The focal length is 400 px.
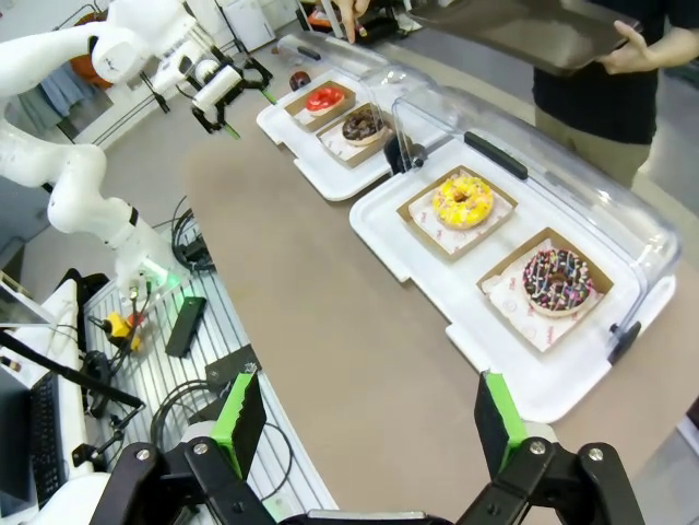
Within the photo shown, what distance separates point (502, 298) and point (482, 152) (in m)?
0.192

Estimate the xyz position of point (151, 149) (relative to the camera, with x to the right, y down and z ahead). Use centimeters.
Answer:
(-176.0, -106.9, 308.0)

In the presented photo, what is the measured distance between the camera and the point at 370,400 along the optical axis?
496 mm

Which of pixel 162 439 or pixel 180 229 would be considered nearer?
pixel 162 439

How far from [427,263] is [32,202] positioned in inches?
163.16

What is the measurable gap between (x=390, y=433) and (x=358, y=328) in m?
0.159

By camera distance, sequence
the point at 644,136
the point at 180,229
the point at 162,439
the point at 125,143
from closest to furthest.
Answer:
the point at 644,136 → the point at 162,439 → the point at 180,229 → the point at 125,143

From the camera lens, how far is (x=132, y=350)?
88.0 cm

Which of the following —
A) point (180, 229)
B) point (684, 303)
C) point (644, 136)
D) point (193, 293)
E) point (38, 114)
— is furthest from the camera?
point (38, 114)

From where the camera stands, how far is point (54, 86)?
2.678 meters

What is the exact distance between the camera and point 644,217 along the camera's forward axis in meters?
0.378

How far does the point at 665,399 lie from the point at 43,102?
4.439 meters

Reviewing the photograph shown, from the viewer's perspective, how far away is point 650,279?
35.4 cm

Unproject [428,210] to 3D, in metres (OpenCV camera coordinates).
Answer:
(0.124, -0.094, 0.611)

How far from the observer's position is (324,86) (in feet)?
2.954

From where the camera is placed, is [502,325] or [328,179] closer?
[502,325]

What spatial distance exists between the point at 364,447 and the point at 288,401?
0.130 metres

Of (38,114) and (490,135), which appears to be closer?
(490,135)

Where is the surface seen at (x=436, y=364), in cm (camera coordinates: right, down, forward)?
(11.1, 12.2, 49.4)

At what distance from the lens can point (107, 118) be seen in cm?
335.1

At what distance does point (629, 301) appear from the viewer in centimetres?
42.2

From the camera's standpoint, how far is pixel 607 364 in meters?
0.390

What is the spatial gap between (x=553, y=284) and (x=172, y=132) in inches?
135.47
